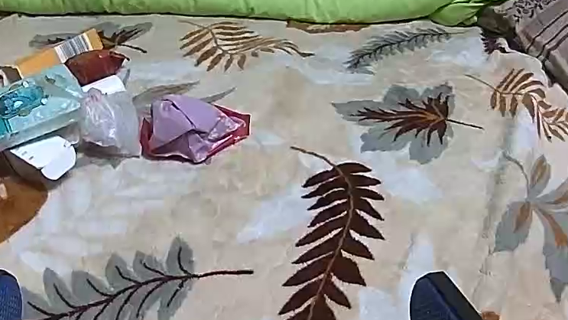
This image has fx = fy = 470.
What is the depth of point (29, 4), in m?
0.610
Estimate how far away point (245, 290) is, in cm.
25.1
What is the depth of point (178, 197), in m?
0.317
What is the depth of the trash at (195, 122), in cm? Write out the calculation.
Physical size ≈ 4.7 cm
Edge pixels: (191, 161), (198, 99)
Size in pixels = √((198 - 191)² + (161 - 99)²) = 62 px
Distance from the camera = focal length · physical size / size in pixels = 470 · 4.7 / 62 = 35.6 cm
